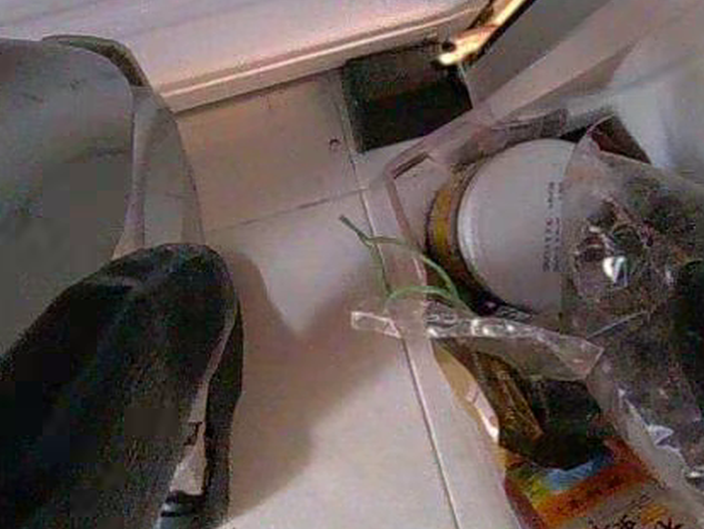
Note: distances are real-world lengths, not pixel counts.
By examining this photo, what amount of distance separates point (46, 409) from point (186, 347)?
27 millimetres

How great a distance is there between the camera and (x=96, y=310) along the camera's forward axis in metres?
0.074

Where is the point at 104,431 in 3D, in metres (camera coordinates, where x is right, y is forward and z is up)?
(-0.024, 0.068, -0.016)

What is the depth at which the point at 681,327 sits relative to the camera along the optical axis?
9.2 cm

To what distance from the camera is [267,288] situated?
0.586m

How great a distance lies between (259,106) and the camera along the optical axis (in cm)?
59.6

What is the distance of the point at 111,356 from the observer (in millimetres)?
70

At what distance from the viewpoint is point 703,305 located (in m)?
0.087

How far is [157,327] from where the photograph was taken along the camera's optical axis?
7.9cm

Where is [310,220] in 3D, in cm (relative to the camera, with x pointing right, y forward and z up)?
(-3.5, 58.9, 3.8)

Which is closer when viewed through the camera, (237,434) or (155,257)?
(155,257)

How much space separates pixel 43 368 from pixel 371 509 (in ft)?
1.755

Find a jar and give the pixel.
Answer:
(524, 227)

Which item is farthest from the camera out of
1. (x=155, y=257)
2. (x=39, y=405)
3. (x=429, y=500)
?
(x=429, y=500)

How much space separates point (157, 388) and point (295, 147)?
520 mm

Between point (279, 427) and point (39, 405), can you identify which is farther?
point (279, 427)

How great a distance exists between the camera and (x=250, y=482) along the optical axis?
0.570m

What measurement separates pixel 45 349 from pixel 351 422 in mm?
521
